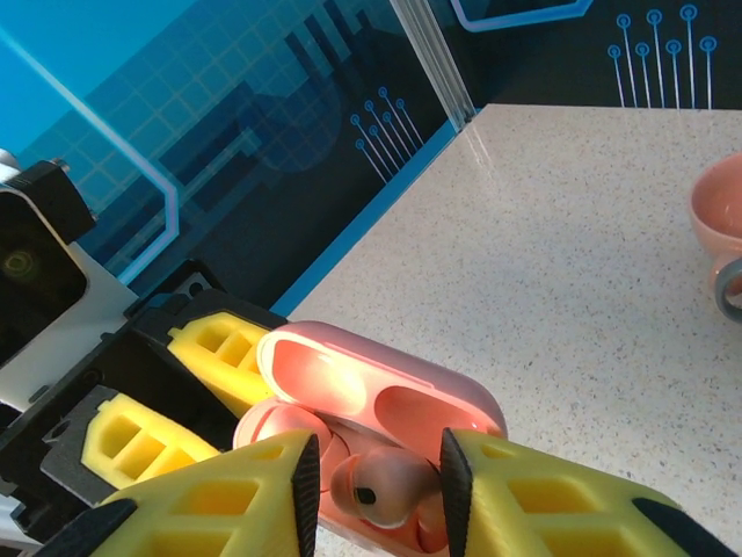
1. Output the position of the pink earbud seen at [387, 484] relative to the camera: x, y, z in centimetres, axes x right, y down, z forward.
[0.3, 4.0, 9.0]
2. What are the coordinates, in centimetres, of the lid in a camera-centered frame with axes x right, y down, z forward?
[-1.3, 1.9, 10.5]
